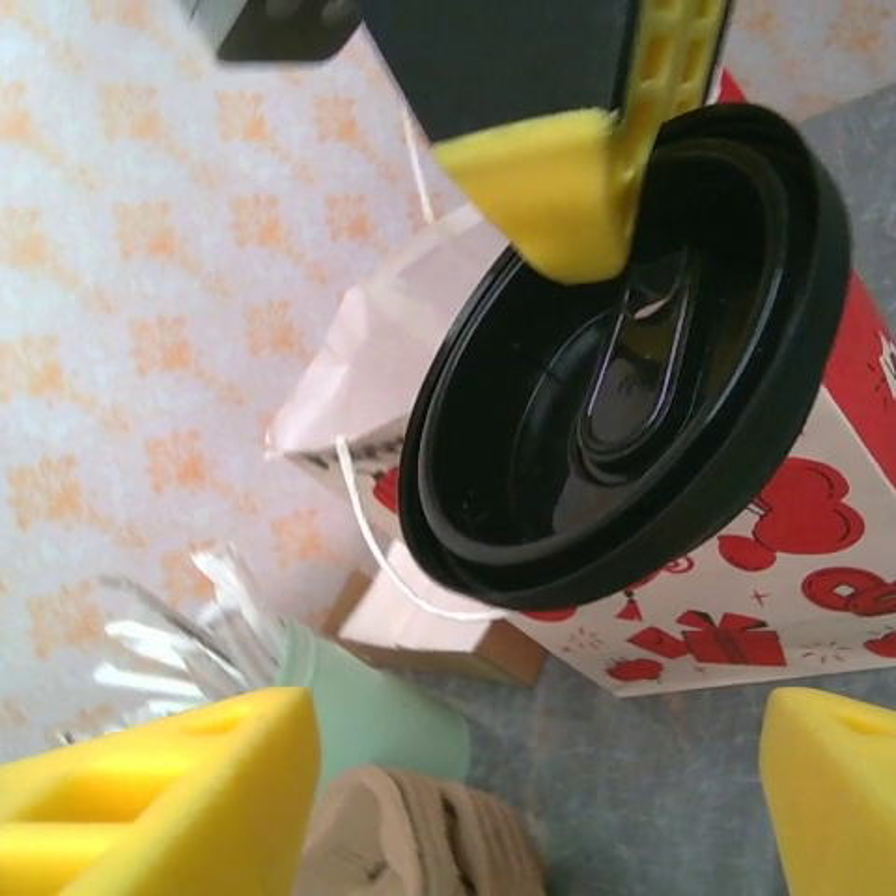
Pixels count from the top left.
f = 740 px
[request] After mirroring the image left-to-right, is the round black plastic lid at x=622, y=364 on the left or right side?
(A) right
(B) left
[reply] (B) left
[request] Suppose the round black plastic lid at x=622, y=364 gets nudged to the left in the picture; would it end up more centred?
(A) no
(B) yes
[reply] (B) yes
